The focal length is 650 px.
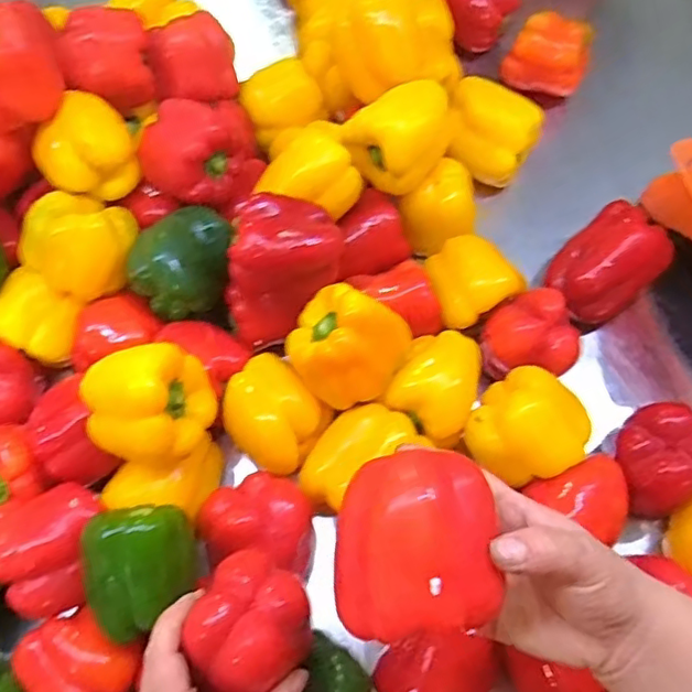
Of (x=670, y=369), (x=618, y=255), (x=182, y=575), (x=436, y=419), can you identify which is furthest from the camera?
(x=670, y=369)

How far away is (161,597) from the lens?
432 mm

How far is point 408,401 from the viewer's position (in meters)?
0.535

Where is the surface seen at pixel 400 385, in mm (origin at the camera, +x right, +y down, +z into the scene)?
(45, 32, 535)

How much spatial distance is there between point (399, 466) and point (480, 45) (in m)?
0.629

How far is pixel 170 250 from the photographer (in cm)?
53.7

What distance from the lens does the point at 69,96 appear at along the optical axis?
0.579 metres

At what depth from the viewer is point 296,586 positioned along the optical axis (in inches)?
16.18

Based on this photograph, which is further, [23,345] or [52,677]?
[23,345]

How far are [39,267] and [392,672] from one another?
430 millimetres

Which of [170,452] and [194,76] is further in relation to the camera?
[194,76]

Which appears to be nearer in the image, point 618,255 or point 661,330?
point 618,255

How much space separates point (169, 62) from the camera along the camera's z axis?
24.28 inches

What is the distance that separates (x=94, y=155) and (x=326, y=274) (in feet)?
0.734

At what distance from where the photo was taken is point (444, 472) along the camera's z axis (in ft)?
1.013

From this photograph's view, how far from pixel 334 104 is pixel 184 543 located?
18.70 inches

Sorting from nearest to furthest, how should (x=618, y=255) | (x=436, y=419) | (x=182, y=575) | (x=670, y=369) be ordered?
(x=182, y=575) → (x=436, y=419) → (x=618, y=255) → (x=670, y=369)

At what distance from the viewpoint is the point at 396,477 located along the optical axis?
30.2cm

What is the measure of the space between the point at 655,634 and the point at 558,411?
0.659 feet

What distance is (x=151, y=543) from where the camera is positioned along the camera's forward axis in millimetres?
431

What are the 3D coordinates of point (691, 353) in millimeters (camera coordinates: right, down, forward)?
(358, 7, 675)

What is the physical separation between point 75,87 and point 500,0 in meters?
0.466

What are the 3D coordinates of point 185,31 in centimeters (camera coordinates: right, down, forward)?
(-15.2, -29.9, 61.9)
